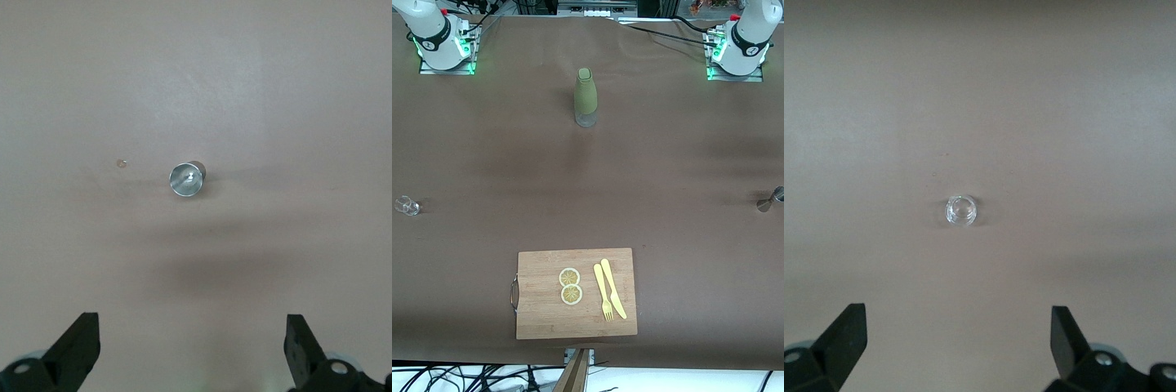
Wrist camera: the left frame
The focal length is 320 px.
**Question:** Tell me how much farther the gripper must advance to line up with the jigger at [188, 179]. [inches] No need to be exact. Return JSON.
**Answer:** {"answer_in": 12}

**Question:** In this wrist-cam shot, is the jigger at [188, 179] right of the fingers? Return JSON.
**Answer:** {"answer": false}

